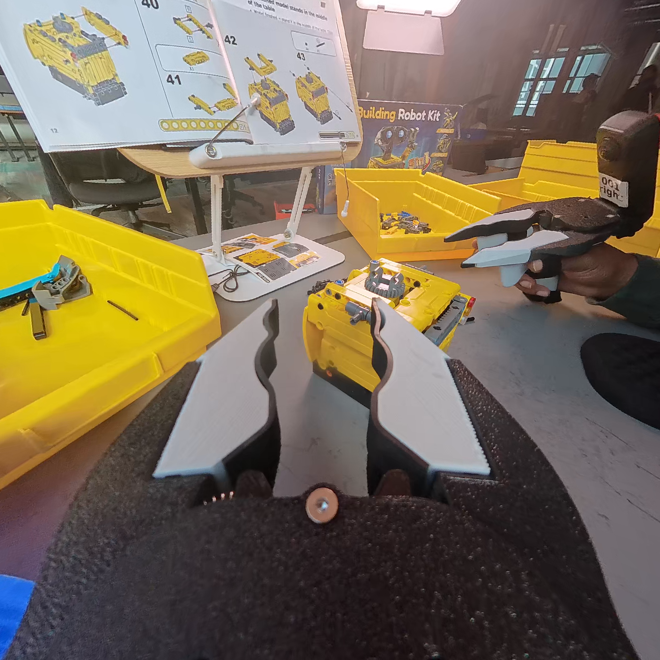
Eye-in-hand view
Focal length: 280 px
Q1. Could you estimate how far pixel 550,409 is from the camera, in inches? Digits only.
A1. 9.7

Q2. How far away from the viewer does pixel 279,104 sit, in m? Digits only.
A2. 0.328

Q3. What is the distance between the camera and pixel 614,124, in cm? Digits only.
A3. 25.2

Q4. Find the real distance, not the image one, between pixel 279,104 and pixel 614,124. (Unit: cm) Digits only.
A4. 33.7

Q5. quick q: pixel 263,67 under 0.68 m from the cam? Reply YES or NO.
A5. YES.

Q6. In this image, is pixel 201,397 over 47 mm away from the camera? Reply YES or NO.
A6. YES.

